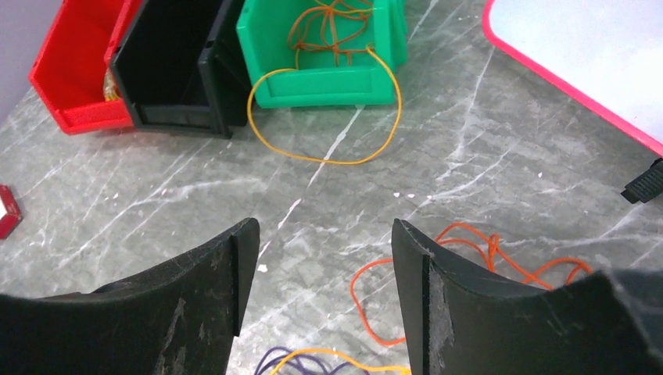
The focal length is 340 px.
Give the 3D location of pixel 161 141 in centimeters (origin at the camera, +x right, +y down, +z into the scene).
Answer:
(-19.1, -4.8, 36.7)

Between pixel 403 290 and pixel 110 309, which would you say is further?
pixel 403 290

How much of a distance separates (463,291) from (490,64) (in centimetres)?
25.3

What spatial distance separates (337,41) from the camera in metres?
0.326

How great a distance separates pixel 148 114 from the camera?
0.330 metres

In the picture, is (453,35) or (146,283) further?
(453,35)

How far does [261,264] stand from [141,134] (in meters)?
0.229

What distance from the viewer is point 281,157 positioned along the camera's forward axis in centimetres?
30.5

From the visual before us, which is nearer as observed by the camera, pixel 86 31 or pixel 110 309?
pixel 110 309

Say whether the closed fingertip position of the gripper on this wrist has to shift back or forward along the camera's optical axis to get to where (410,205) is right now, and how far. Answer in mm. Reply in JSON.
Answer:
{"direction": "forward", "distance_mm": 101}

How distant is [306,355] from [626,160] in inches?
9.74

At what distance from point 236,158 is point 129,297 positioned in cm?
26.7

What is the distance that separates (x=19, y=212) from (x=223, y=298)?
459 millimetres

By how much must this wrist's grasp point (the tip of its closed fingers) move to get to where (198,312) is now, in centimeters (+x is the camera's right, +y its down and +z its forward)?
(-3.0, 1.4, -6.2)

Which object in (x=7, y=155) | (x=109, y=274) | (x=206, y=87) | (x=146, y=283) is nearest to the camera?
(x=146, y=283)

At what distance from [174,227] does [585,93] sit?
34.3 centimetres

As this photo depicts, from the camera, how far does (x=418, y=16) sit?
30.9 cm

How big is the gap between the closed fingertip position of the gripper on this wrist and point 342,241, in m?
0.112

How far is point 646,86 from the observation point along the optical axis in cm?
19.1

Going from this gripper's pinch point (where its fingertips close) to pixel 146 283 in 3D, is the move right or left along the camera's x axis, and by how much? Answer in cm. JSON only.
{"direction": "left", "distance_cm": 4.0}

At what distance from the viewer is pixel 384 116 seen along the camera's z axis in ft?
0.932

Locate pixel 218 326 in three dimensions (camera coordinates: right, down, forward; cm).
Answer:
(-3.6, 4.2, 10.1)

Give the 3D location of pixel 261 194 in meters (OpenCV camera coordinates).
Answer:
(-0.067, 0.008, 0.298)

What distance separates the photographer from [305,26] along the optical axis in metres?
0.337

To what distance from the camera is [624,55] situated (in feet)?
0.648

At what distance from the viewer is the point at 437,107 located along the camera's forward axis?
0.271 metres

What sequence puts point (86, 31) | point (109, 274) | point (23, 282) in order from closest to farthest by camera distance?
point (109, 274)
point (23, 282)
point (86, 31)
